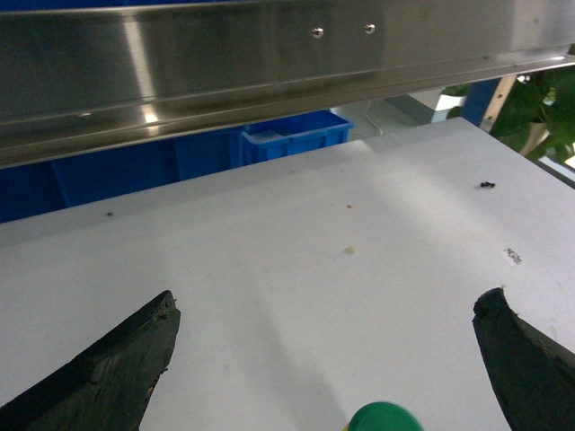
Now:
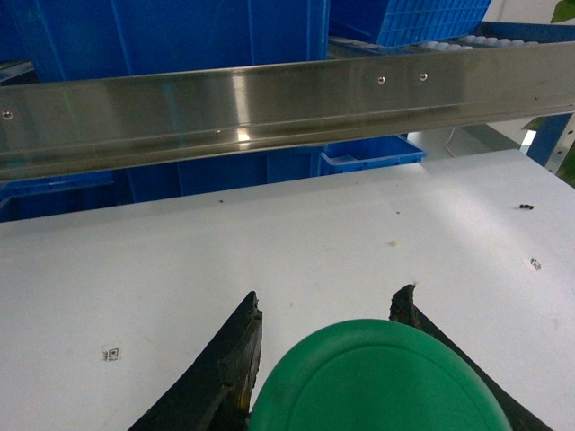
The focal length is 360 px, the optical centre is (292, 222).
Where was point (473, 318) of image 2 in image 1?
[465, 343]
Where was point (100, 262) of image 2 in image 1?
out of view
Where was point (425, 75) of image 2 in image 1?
[372, 27]
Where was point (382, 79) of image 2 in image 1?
[318, 31]
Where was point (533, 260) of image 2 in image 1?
[510, 252]
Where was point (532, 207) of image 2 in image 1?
[493, 185]
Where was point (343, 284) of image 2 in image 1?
[295, 320]
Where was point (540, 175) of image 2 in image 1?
[493, 147]
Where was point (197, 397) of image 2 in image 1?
on the gripper
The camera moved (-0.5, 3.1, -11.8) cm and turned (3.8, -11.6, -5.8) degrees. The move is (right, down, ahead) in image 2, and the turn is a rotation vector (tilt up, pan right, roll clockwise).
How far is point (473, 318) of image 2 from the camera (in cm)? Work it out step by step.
In image 1: (465, 343)
Lens distortion: small
With the camera's turn undone = (465, 343) rotated by (-3.8, 11.6, 5.8) degrees = (555, 412)
Disparity in y = 412 - 318 = 94 px
Pixels from centre = 412 - 222 = 190 px
Depth = (focal length * move down - pixels from centre * move ahead) / disparity = (360 * 3.1 - 190 * (-11.8)) / 94 = (1116 - (-2242)) / 94 = 3358 / 94 = 35.7 cm
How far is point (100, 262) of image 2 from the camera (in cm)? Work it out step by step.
In image 1: out of view, so can't triangulate
Depth by eye ≈ 41.3 cm
